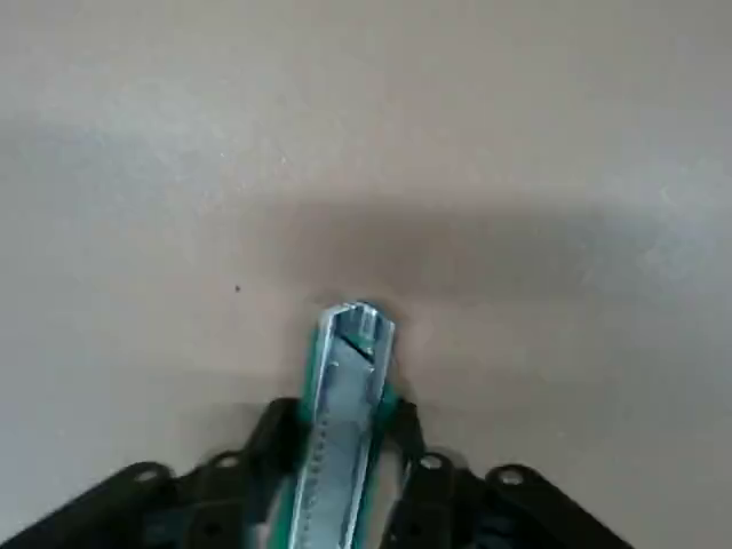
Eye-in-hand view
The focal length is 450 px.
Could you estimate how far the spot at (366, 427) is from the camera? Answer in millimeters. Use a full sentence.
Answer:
In camera coordinates, the spot at (366, 427) has a depth of 143mm.
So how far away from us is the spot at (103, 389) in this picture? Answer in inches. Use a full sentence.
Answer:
In camera coordinates, the spot at (103, 389) has a depth of 6.2in.
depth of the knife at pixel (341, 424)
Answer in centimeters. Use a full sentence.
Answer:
The knife at pixel (341, 424) sits 14.2cm from the camera.
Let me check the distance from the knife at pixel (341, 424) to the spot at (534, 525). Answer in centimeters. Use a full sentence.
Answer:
The direct distance between the knife at pixel (341, 424) and the spot at (534, 525) works out to 6.9cm.
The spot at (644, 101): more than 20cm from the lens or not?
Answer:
nope
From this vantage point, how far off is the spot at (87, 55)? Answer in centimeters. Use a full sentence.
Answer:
The z-distance from the camera to the spot at (87, 55) is 13.8cm.
